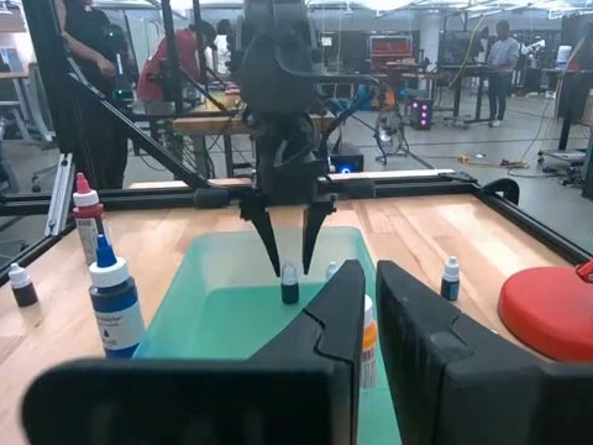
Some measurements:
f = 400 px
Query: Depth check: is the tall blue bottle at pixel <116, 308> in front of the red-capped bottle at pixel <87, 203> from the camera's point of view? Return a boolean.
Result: true
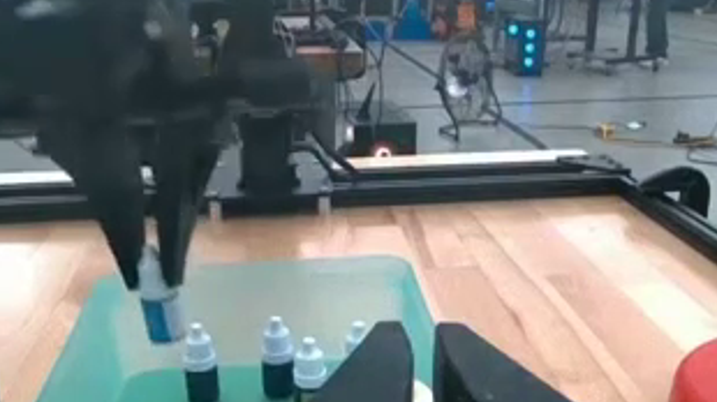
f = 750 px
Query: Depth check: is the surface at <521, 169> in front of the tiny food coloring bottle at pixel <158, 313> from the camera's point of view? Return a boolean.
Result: false
